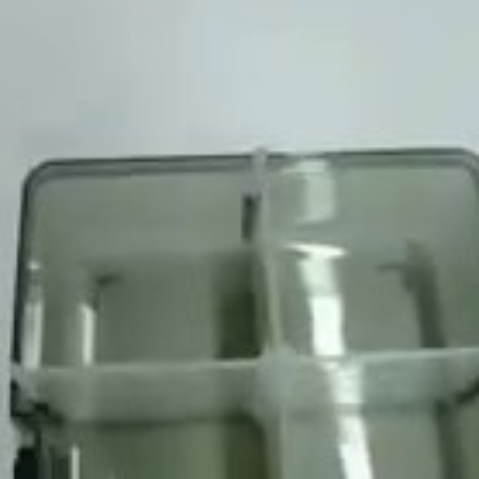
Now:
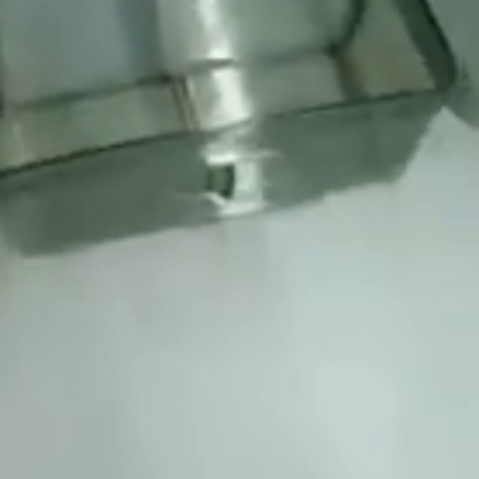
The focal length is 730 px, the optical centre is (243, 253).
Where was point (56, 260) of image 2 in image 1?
out of view
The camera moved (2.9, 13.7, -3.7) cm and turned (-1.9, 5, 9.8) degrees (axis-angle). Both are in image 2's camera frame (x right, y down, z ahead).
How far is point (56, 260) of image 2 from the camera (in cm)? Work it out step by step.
In image 1: out of view, so can't triangulate
Depth by eye ≈ 19.0 cm
